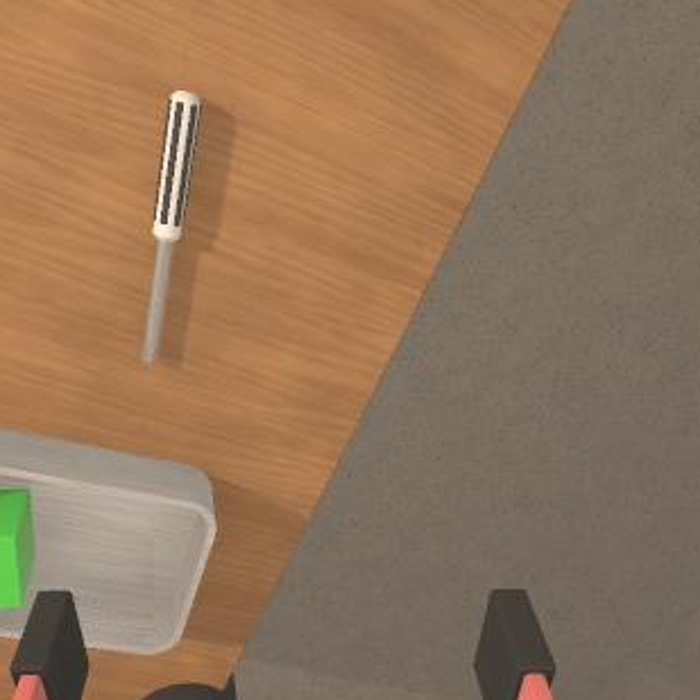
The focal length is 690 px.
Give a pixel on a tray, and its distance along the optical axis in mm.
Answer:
(75, 533), 433 mm

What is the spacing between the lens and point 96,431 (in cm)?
41.4

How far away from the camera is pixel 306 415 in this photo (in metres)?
0.448

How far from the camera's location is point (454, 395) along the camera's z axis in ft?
5.086

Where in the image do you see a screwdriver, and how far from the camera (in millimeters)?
[171,200], 363 millimeters

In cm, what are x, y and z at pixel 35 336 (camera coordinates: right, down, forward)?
(-18.5, -0.7, 38.4)

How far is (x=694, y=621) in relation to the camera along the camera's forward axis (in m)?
2.028

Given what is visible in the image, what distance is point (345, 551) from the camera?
1.638 m

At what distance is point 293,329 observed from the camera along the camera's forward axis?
42.4 cm

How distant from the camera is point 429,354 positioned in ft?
4.911

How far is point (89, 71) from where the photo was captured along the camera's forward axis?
346mm
